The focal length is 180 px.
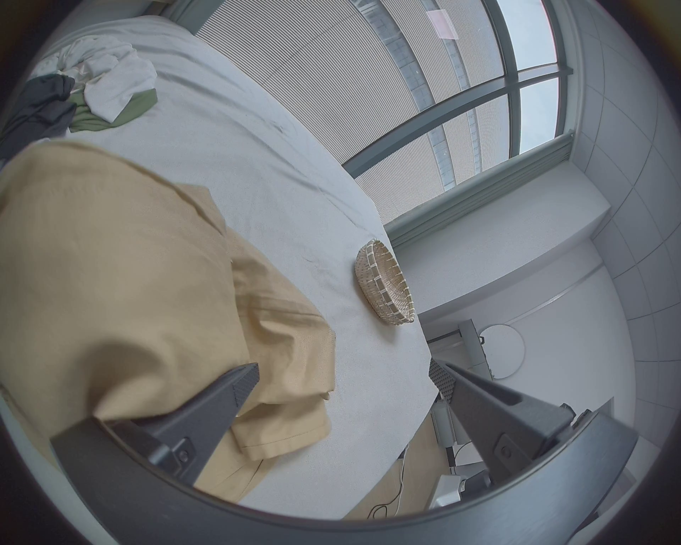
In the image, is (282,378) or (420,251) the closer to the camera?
(282,378)

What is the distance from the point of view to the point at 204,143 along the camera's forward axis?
235 millimetres

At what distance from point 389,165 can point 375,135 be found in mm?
251

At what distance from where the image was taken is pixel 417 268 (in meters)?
1.852

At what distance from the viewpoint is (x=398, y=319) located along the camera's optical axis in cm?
45.4

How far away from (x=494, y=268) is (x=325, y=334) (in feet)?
6.380

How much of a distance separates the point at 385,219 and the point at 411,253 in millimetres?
495

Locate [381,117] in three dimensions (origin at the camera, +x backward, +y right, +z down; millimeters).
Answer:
(-1021, 296, -1074)

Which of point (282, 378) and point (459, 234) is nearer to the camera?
point (282, 378)

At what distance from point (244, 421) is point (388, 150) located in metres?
1.488

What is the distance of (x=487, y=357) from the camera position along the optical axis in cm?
171.1

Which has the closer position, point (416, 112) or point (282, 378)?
point (282, 378)

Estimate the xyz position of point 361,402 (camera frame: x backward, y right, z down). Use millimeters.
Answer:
(-290, 42, 236)

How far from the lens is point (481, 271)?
1.497 m

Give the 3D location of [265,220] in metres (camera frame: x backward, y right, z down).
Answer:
(-0.301, -0.128, -0.090)

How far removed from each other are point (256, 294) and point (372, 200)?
153.6 cm

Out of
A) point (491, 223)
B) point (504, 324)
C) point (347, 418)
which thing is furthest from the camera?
point (504, 324)

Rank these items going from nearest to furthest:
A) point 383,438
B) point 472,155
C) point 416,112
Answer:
point 383,438
point 416,112
point 472,155

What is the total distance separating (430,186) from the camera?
146.6 cm

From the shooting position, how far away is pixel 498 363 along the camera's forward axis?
161.1cm

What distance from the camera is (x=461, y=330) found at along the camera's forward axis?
1774mm

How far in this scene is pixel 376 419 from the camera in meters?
0.296

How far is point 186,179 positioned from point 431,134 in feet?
4.979
